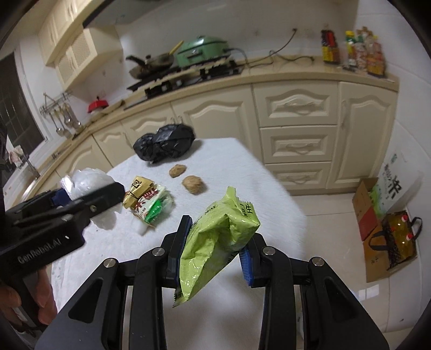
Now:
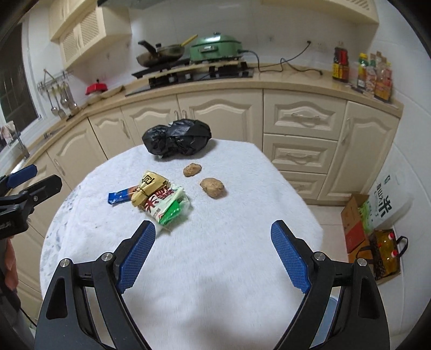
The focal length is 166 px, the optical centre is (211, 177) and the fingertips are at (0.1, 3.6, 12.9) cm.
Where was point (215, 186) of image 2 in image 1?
[192, 183]
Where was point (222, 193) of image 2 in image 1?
[201, 189]
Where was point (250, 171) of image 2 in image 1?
[230, 165]
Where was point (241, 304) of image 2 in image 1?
[214, 296]
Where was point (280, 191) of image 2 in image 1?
[258, 181]
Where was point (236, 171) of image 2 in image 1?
[218, 166]
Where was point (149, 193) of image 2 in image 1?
[138, 196]
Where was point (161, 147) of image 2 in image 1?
[149, 153]
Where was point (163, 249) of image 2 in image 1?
[148, 244]
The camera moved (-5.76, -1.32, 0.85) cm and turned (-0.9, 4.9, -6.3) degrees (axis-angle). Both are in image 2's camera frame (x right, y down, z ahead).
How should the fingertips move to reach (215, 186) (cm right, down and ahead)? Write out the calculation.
In image 1: (192, 183)
Lens distortion: small
Without the rotation = (192, 183) rotated by (0.9, -4.9, 6.3) degrees = (177, 178)
Parallax in x = 177 − 215 = -38 px
Pixels from centre = 177 − 211 = -34 px
Depth = (focal length × move right − pixels from centre × move ahead) ÷ parallax = (166 × (-5.76) − (-34) × 0.85) ÷ (-38) = (-956.16 − (-28.9)) ÷ (-38) = -927.26 ÷ (-38) = 24.4 cm
Right of the camera = (x − centre x) × depth ÷ focal length = (215 − 211) × 24.4 ÷ 166 = 0.6 cm
Down from the camera = (y − centre y) × depth ÷ focal length = (186 − 177) × 24.4 ÷ 166 = 1.3 cm
From the fingertips = (right, down, depth) − fingertips = (0.6, 1.3, 24.4) − (0.1, 3.6, 12.9) = (0.5, -2.3, 11.5) cm
Between the fingers? no
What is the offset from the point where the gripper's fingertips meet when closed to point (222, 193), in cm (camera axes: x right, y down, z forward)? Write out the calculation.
In image 1: (201, 189)
Lens distortion: small
Without the rotation = (201, 189) rotated by (0.9, -4.9, 6.3) degrees = (186, 185)
Parallax in x = 186 − 222 = -36 px
Pixels from centre = 186 − 211 = -25 px
Depth = (focal length × move right − pixels from centre × move ahead) ÷ parallax = (166 × (-5.76) − (-25) × 0.85) ÷ (-36) = (-956.16 − (-21.25)) ÷ (-36) = -934.91 ÷ (-36) = 26.0 cm
Right of the camera ≈ 1.6 cm
Down from the camera ≈ 2.6 cm
From the fingertips = (right, down, depth) − fingertips = (1.6, 2.6, 26.0) − (0.1, 3.6, 12.9) = (1.5, -1.0, 13.1) cm
Between the fingers? no
